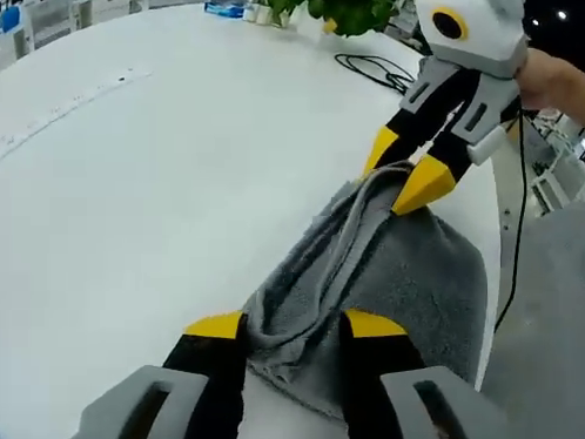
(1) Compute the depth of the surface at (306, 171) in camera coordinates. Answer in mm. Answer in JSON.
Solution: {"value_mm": 247}
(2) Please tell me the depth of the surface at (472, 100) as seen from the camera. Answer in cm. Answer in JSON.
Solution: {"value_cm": 12.5}
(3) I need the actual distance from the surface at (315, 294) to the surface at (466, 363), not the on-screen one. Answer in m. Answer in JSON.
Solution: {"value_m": 0.125}
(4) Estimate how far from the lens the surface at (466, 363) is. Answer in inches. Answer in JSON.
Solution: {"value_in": 4.7}
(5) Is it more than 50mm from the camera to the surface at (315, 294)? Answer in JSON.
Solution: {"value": true}
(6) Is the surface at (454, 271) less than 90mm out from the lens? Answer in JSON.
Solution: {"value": false}
